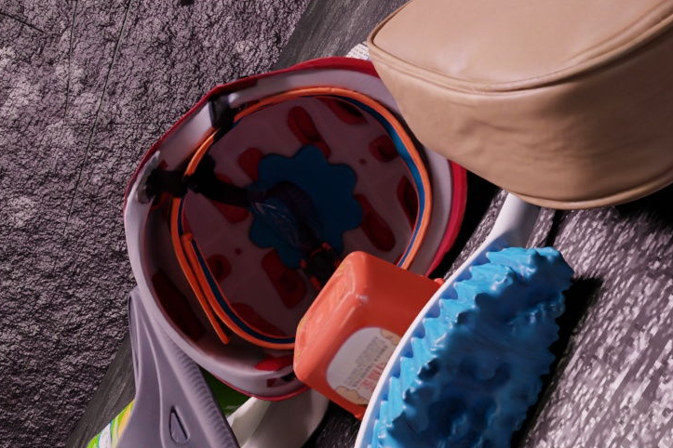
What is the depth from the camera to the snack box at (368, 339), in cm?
51.9
